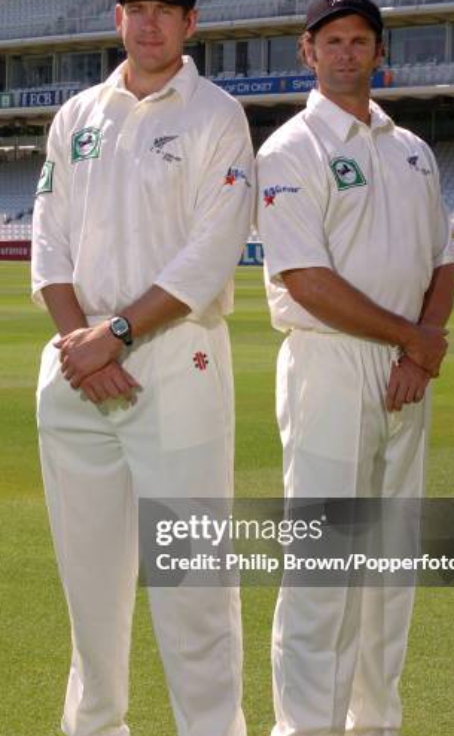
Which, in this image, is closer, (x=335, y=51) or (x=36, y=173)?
(x=335, y=51)

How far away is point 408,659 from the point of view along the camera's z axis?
5.59m

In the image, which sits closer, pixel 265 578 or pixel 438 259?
pixel 438 259

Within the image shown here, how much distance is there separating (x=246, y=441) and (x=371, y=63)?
653cm

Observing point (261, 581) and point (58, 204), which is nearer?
point (58, 204)

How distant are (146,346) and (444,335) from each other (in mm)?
876

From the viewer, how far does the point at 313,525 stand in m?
4.29

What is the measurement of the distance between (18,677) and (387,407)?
5.82ft

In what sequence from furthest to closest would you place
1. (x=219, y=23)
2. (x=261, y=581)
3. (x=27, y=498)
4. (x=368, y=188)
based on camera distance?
(x=219, y=23) → (x=27, y=498) → (x=261, y=581) → (x=368, y=188)

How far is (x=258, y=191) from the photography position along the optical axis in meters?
4.39

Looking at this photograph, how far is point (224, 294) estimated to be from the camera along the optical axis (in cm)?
437

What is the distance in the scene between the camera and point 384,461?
174 inches

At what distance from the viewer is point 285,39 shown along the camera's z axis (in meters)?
59.0

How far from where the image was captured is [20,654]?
557cm

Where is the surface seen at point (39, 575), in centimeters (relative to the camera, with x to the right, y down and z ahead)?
(-82, 91, 681)

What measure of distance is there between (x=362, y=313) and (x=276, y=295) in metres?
0.35

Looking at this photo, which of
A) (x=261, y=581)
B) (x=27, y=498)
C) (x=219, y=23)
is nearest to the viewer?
(x=261, y=581)

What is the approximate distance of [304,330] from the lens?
436cm

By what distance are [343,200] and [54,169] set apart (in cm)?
83

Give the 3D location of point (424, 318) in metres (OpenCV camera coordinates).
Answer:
(0.57, -0.14, 4.51)

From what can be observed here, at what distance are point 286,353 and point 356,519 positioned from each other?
0.51 m

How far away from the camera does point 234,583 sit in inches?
170

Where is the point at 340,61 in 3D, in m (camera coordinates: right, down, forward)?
(0.32, -0.86, 4.40)
